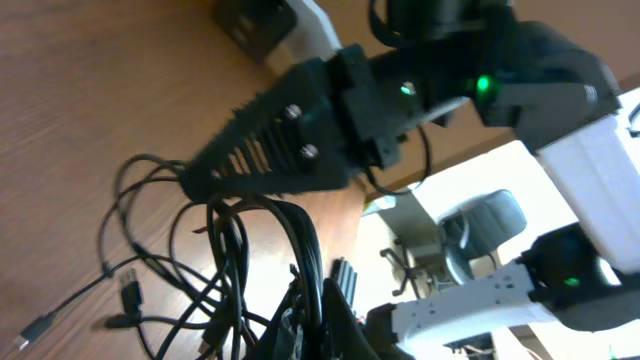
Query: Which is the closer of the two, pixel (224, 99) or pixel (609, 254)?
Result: pixel (609, 254)
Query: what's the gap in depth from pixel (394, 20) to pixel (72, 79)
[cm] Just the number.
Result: 22.4
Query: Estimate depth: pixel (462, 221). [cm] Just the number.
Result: 260.0
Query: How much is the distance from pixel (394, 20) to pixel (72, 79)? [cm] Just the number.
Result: 44.2
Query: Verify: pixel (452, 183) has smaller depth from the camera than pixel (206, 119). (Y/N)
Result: N.
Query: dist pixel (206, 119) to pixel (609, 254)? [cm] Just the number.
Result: 59.0
